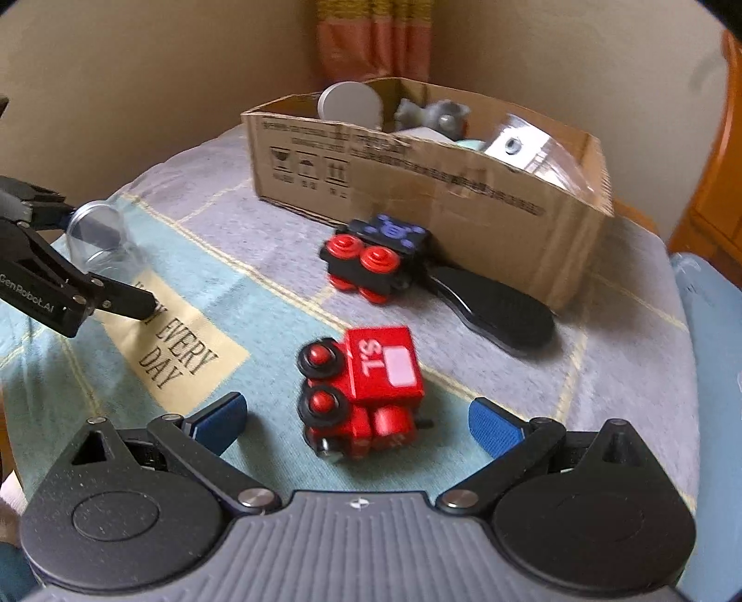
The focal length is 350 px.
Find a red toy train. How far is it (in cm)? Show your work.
Pixel: (361, 391)
Endpoints: (298, 408), (421, 377)
Apparent size = sqrt((421 - 298)^2 + (408 - 377)^2) = 127 px
Physical size: about 4.9 cm
Distance = focal length * physical size / apparent size = 350 * 4.9 / 127 = 13.5 cm
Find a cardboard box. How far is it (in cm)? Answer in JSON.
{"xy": [495, 220], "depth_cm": 17.3}
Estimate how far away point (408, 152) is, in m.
0.175
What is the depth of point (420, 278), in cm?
20.7
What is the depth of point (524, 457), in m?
0.070
